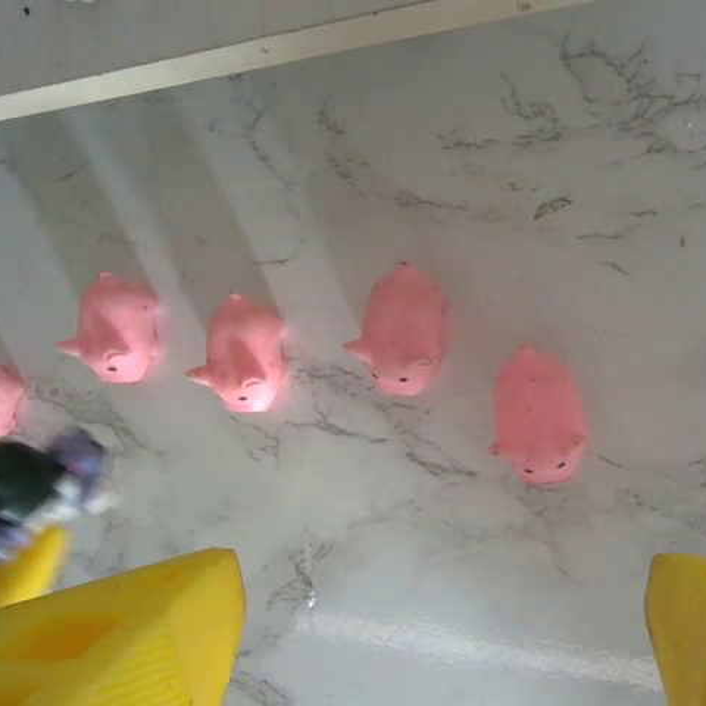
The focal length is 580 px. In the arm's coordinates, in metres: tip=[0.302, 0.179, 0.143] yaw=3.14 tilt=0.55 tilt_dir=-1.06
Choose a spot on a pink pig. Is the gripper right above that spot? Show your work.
Pink pig: at (537, 405)
Where the gripper would land: (538, 477)
Gap right in the picture ≈ 0.000 m
Gap up in the picture ≈ 0.025 m
Picture right, in the arm's axes = (cos(yaw), sin(yaw)) = (cos(3.14), sin(3.14)) = (-1.000, 0.002)
Picture up, in the arm's axes = (-sin(yaw), cos(yaw)) = (-0.002, -1.000)
Move = gap right * picture right + gap up * picture up = 0.000 * (-1.000, 0.002) + 0.025 * (-0.002, -1.000) = (0.000, -0.025) m
Goal = tip + move = (0.302, 0.179) + (0.000, -0.025) = (0.302, 0.154) m
Distance to move = sqrt(0.000^2 + (-0.025)^2) = 0.025 m
Lined up (within 0.02 m)? 0.025 >= 0.02, so no
